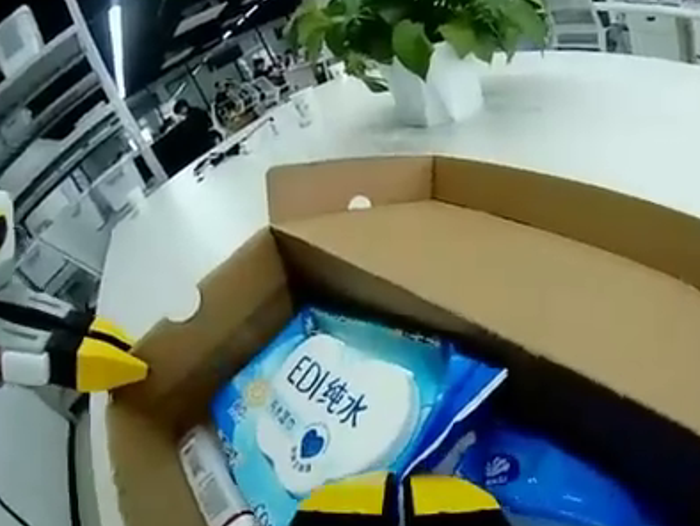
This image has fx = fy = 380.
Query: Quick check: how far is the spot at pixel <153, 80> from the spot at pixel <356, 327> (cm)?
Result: 708.6 cm.
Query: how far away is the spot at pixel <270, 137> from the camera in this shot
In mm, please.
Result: 1004 mm.
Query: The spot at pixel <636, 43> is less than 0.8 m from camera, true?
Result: No.
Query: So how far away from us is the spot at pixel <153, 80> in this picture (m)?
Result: 5.376 m.
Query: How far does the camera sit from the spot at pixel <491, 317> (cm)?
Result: 11.4 cm.
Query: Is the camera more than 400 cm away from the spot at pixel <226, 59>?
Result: Yes.
